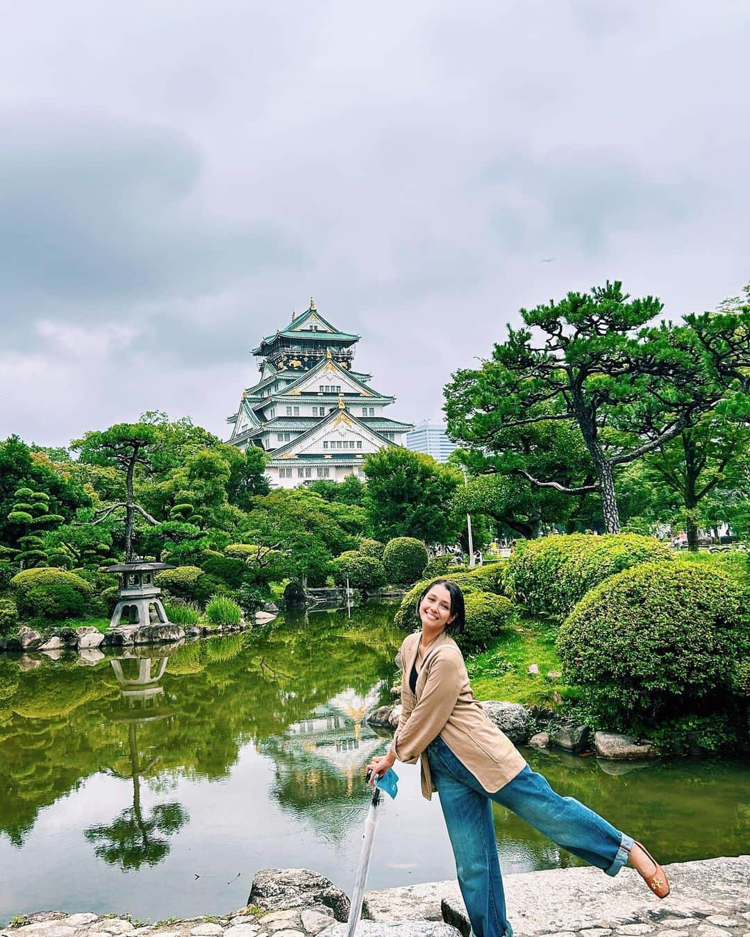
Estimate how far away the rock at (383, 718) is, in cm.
797.3
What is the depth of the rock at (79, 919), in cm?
347.3
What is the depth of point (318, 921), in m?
3.159
